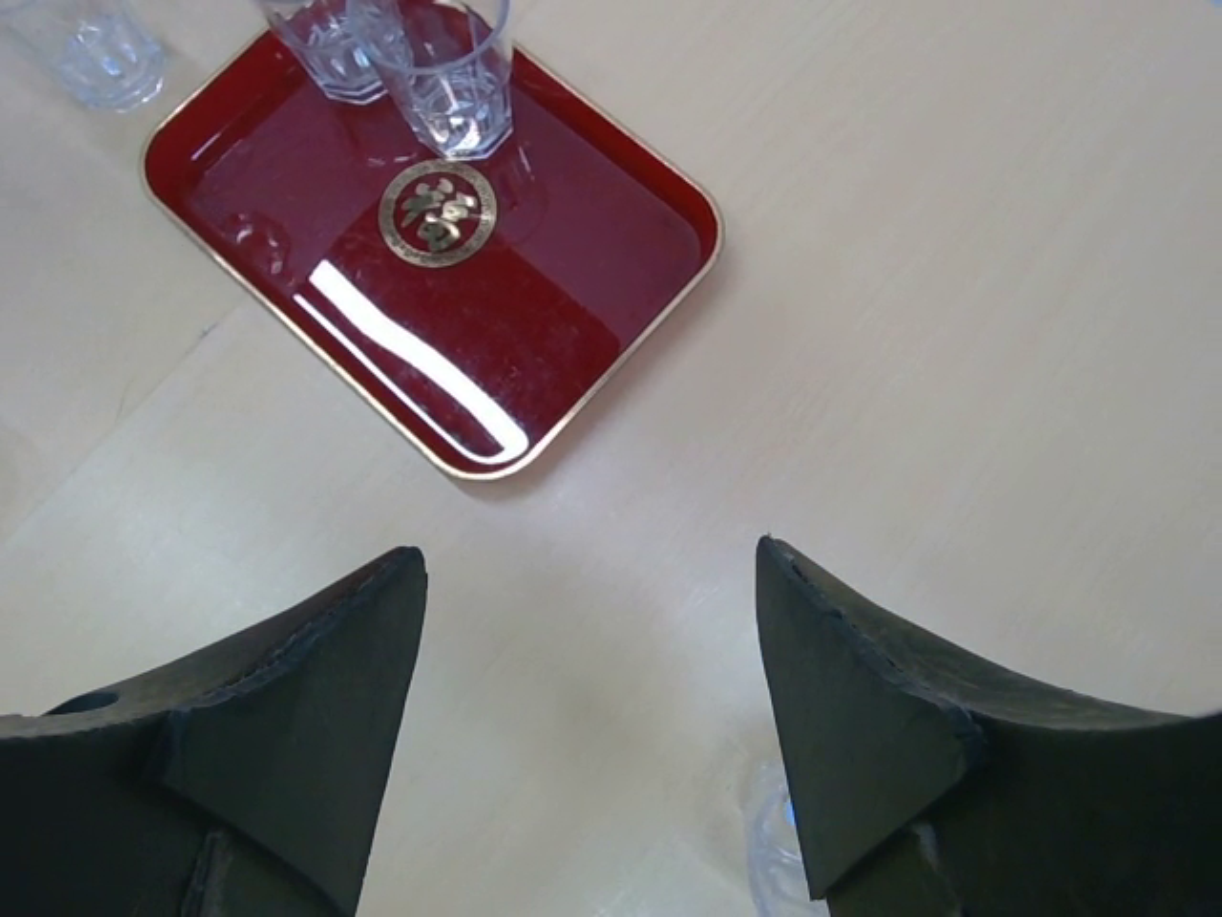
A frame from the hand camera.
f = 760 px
For the gold emblem, is its width over 3 cm?
=> Yes.
How far back from the lens is the gold emblem?
=> 35.1 cm.
Looking at this photo, what's the depth of the dark red tray?
=> 33.6 cm.
